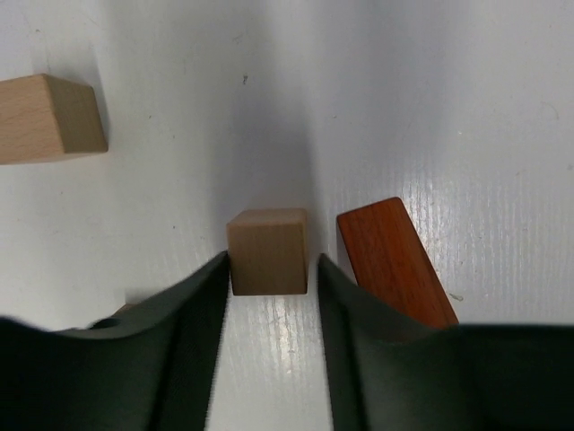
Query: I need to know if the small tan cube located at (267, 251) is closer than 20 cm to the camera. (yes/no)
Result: yes
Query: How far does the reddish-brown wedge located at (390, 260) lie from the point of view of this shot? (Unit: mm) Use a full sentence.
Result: Looking through the camera, the reddish-brown wedge located at (390, 260) is about 139 mm away.
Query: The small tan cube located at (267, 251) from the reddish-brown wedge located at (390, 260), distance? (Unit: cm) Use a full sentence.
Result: A straight line from the small tan cube located at (267, 251) to the reddish-brown wedge located at (390, 260) would be 4.9 cm long.
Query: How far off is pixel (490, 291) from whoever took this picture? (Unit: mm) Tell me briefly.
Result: From the lens, pixel (490, 291) is about 159 mm away.
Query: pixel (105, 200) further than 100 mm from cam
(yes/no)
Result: yes
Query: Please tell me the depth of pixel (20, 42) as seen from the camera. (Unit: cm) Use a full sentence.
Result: In this image, the depth of pixel (20, 42) is roughly 15.5 cm.
